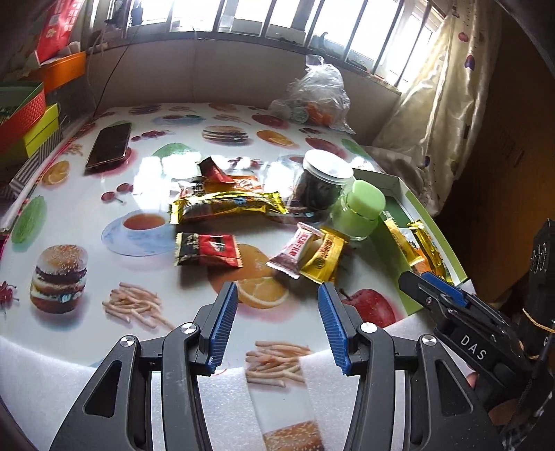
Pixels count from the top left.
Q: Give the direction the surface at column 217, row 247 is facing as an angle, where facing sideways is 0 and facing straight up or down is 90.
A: 62°
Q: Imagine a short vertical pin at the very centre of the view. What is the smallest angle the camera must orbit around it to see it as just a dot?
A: 45°
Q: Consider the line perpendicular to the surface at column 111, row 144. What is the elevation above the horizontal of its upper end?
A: 89°
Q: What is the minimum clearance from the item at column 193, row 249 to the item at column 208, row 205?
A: 18 mm
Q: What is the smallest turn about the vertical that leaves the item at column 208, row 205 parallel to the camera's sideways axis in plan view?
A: 19°
